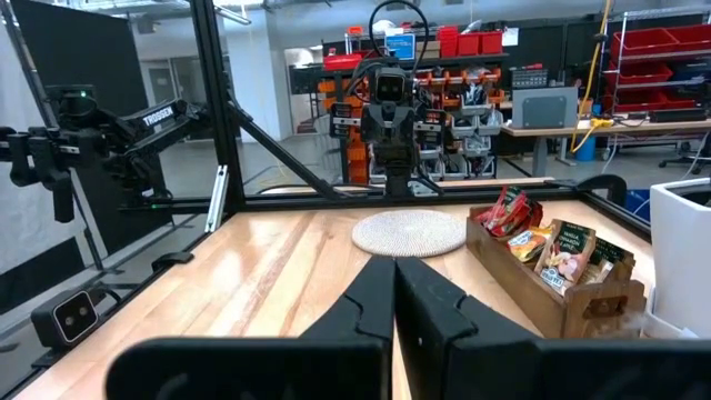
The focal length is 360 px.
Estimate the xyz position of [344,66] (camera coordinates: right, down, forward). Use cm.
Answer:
(-8.5, -96.6, 257.8)

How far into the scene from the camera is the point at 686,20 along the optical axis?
11.225 feet

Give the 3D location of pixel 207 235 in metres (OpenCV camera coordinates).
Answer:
(-0.277, 0.062, 0.667)

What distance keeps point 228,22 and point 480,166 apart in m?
3.829

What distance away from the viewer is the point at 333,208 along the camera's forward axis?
2.538 feet

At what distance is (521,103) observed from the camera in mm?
2047

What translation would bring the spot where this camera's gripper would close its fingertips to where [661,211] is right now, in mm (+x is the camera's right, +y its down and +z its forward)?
(262, -9, 211)

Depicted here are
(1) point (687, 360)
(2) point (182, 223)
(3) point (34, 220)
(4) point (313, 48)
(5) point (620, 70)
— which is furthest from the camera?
(4) point (313, 48)

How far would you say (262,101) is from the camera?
464.9 cm

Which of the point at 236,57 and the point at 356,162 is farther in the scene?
the point at 236,57

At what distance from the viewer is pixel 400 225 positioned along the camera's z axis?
0.652 meters

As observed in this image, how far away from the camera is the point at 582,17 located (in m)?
3.527

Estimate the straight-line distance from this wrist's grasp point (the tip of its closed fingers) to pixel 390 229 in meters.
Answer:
0.531

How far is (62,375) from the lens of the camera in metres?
0.342

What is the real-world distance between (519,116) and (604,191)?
4.839 ft

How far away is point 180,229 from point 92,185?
2.588 ft

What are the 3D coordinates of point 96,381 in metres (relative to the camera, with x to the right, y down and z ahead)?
(-0.242, 0.167, 0.333)

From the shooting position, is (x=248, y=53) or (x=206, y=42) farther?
(x=248, y=53)

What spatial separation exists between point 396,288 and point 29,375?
440 mm

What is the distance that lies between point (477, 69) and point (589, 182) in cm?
149.3

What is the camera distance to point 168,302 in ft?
1.490

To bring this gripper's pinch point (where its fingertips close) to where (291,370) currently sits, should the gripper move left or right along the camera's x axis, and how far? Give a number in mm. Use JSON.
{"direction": "left", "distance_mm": 17}

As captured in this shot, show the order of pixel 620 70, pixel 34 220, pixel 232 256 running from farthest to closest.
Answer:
pixel 620 70 → pixel 34 220 → pixel 232 256

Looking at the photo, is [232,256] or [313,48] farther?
[313,48]

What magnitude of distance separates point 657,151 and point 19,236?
5356 millimetres

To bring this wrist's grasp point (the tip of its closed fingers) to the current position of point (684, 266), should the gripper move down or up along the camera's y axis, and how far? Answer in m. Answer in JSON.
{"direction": "down", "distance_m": 0.036}

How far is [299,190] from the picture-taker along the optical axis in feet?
2.781
